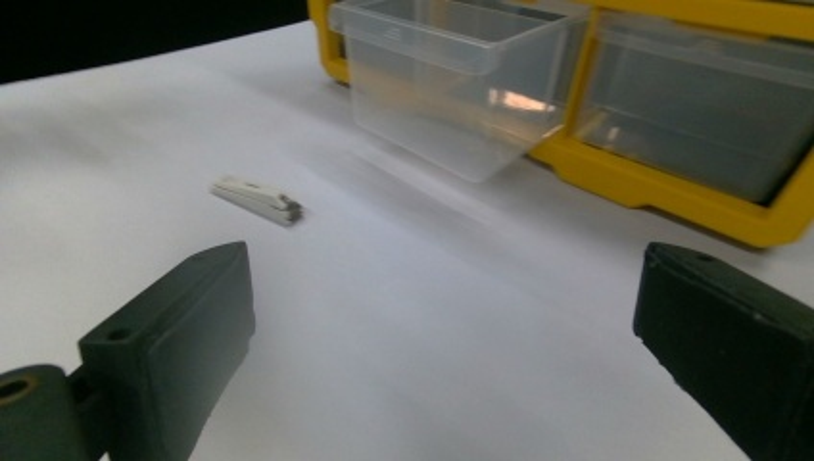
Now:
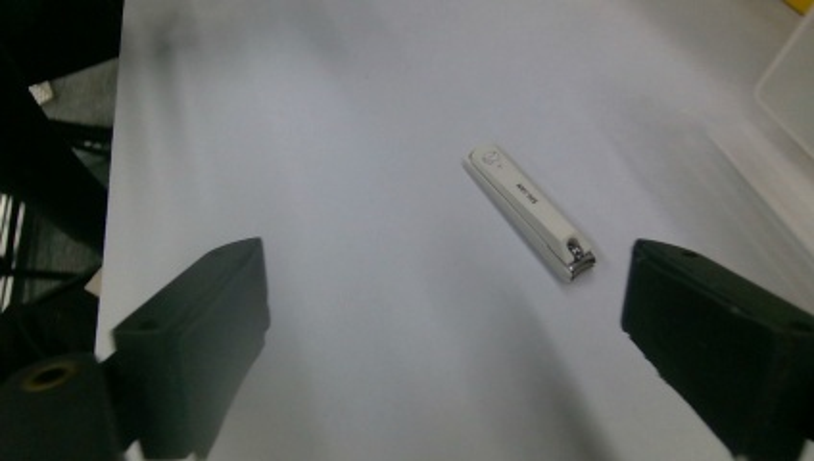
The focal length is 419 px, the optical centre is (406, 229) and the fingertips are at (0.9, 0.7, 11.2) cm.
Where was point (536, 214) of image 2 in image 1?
[259, 191]
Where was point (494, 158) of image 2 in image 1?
[229, 178]
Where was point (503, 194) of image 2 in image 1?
[237, 192]
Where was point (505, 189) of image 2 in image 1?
[238, 188]
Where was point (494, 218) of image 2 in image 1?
[236, 209]
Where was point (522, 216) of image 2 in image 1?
[251, 197]
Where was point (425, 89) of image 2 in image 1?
[175, 161]
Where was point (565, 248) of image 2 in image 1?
[279, 201]
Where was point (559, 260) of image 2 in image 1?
[278, 209]
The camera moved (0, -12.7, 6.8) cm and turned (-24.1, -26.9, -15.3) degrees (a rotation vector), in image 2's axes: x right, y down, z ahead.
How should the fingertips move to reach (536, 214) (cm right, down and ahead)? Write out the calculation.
In image 1: (259, 191)
Lens distortion: small
With the camera's turn undone = (259, 191) rotated by (24.1, 26.9, 15.3) degrees = (499, -16)
Disparity in y = -16 - 214 = -230 px
Pixels from centre = -16 - 229 = -245 px
Depth = (focal length * move down - pixels from centre * move ahead) / disparity = (419 * (-12.7) - (-245) * 6.8) / (-230) = (-5321.3 - (-1666)) / (-230) = -3655.3 / (-230) = 15.9 cm
Right of the camera = (x - centre x) * depth / focal length = (536 - 406) * 15.9 / 419 = 4.9 cm
Down from the camera = (y - centre y) * depth / focal length = (214 - 229) * 15.9 / 419 = -0.6 cm
Offset = (right, down, depth) - fingertips = (4.9, -0.6, 15.9) - (0.9, 0.7, 11.2) = (4.0, -1.3, 4.7) cm
Between the fingers? no
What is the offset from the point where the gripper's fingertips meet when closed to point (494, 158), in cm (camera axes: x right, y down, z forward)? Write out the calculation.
In image 1: (229, 178)
Lens distortion: small
With the camera's turn undone = (229, 178) rotated by (24.1, 26.9, 15.3) degrees = (471, -37)
Disparity in y = -37 - 158 = -195 px
Pixels from centre = -37 - 229 = -266 px
Depth = (focal length * move down - pixels from centre * move ahead) / disparity = (419 * (-12.7) - (-266) * 6.8) / (-195) = (-5321.3 - (-1808.8)) / (-195) = -3512.5 / (-195) = 18.0 cm
Right of the camera = (x - centre x) * depth / focal length = (494 - 406) * 18.0 / 419 = 3.8 cm
Down from the camera = (y - centre y) * depth / focal length = (158 - 229) * 18.0 / 419 = -3.1 cm
Offset = (right, down, depth) - fingertips = (3.8, -3.1, 18.0) - (0.9, 0.7, 11.2) = (2.9, -3.8, 6.8) cm
Between the fingers? no
